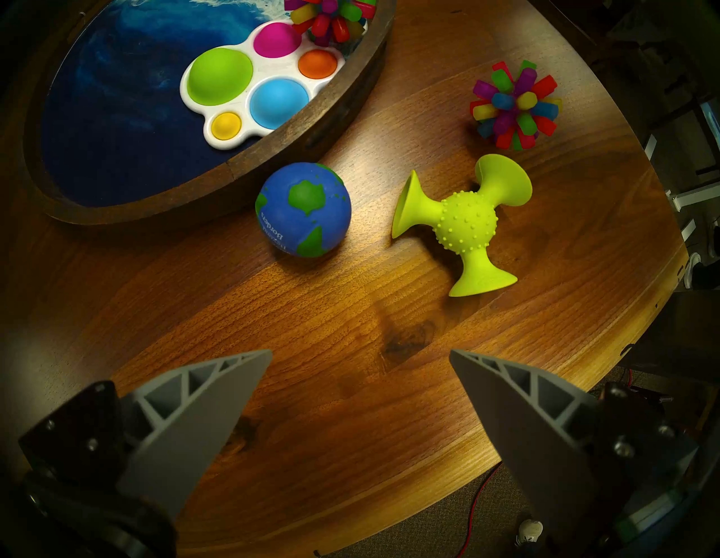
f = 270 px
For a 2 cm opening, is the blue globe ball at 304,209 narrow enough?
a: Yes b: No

b

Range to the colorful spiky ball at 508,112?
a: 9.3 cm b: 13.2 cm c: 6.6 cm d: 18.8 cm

d

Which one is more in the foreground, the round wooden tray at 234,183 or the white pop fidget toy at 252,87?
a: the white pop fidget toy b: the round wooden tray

b

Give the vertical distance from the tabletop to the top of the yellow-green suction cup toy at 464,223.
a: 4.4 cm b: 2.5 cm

a

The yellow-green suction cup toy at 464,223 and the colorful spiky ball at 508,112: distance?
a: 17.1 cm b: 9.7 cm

b

